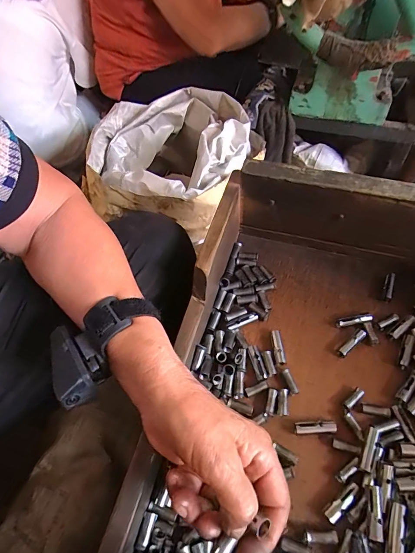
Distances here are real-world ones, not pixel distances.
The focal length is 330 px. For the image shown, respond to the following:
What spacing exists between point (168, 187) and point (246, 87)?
22.58 inches

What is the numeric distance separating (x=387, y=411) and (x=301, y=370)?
0.280 ft

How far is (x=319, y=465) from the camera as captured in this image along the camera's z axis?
30.3cm

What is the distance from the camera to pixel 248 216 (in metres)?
0.430

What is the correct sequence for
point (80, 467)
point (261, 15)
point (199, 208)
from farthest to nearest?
point (261, 15), point (199, 208), point (80, 467)

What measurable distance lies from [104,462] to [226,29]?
0.908m

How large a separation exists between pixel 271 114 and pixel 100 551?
2.869ft

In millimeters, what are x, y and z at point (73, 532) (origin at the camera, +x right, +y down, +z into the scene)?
(-115, 219, 283)

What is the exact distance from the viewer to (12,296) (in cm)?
38.3

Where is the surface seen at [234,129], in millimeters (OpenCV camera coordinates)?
(56, -303, 680)

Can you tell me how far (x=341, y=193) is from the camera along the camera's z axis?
1.165 ft

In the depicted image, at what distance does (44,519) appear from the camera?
284 mm

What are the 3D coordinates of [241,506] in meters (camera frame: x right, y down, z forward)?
(0.020, 0.134, 0.193)

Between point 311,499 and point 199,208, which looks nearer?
point 311,499

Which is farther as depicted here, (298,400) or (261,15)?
(261,15)

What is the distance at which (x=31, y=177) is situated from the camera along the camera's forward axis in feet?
0.956

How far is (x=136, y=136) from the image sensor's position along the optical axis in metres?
0.806

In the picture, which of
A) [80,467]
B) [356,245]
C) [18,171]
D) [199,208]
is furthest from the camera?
[199,208]

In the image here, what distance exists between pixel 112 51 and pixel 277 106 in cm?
48.0

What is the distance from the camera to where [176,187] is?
56.6 centimetres

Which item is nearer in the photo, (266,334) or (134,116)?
(266,334)

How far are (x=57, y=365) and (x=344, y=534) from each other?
26.9cm

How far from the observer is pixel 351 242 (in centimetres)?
41.6
